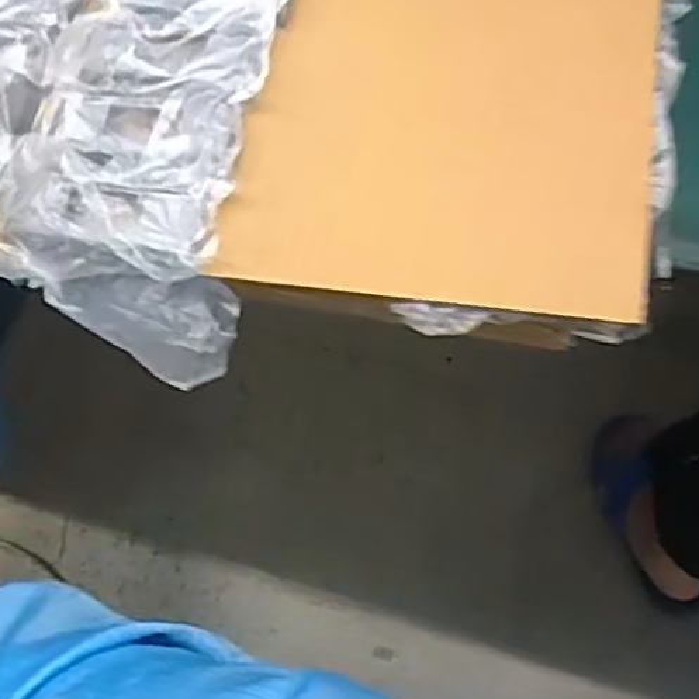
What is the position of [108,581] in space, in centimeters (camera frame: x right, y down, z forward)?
(-28.1, 27.7, 103.1)

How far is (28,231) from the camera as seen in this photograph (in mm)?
325

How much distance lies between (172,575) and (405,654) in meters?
0.296

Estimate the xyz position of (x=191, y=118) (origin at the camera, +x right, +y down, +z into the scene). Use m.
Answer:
(-0.061, -0.092, 0.340)

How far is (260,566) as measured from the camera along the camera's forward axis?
1027mm

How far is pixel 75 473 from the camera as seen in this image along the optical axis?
42.41 inches

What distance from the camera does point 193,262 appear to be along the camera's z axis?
12.33 inches

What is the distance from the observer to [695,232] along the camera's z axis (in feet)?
1.103

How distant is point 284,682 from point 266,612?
2.291 ft

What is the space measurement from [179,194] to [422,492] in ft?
2.509

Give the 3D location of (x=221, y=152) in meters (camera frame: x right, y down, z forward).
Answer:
(-0.049, -0.077, 0.332)

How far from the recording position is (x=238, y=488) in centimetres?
103.2

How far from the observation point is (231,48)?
35.3 cm

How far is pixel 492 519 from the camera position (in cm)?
99.5

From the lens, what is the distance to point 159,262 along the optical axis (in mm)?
316

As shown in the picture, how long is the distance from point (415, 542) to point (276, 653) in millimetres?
206

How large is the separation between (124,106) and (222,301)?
0.299ft
